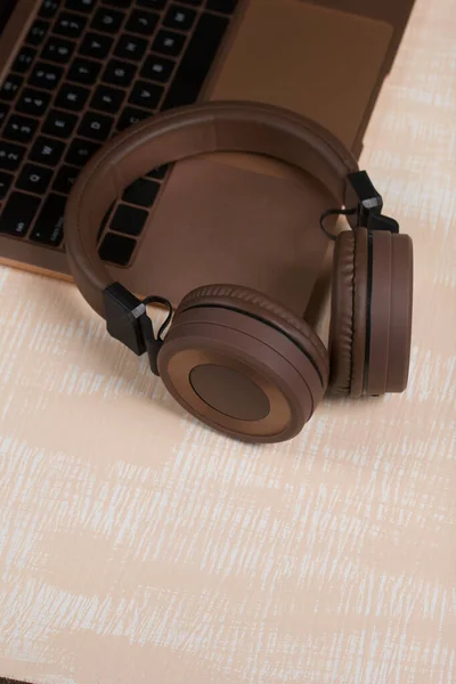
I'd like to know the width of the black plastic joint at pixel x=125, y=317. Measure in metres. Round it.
0.02 m
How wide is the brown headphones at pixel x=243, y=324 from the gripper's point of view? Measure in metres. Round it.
0.17 m
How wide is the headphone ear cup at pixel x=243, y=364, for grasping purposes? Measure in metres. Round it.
0.08 m
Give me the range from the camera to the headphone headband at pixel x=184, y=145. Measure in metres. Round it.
0.76 m
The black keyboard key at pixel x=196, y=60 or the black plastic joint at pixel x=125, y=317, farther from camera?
the black keyboard key
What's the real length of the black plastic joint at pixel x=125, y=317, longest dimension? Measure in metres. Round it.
0.04 m
